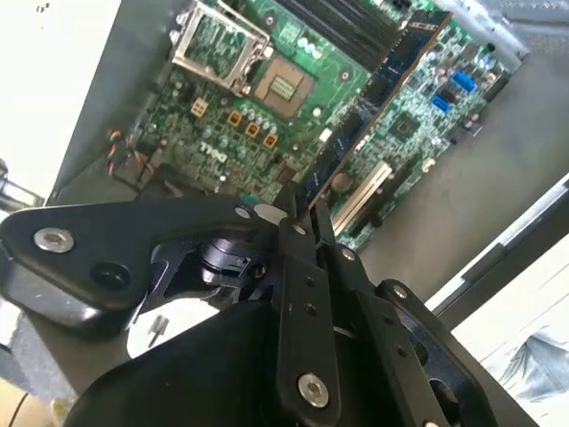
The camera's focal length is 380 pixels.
(1) I'd like the distance from the camera to pixel [96, 166].
Options: 0.19 m | 0.28 m
Solution: 0.28 m
(2) Tell me which of pixel [64, 413] and pixel [437, 150] sits nearer to the lens.
Options: pixel [64, 413] | pixel [437, 150]
Solution: pixel [64, 413]
(3) Determine the distance from pixel [437, 150] to pixel [64, 413].
Options: 0.73 m | 1.50 m | 0.35 m | 0.17 m
Solution: 0.35 m
(4) Say whether pixel [312, 106] sits closer to the lens than pixel [193, 255] does.
Options: Yes | No
Solution: No
(5) Guess how far pixel [522, 56] is from the lens.
Options: 0.32 m | 0.65 m | 2.67 m | 1.32 m
Solution: 0.32 m
(6) Between pixel [522, 56] and pixel [96, 166], what's the distance?
Options: 0.36 m | 0.55 m
Solution: 0.36 m
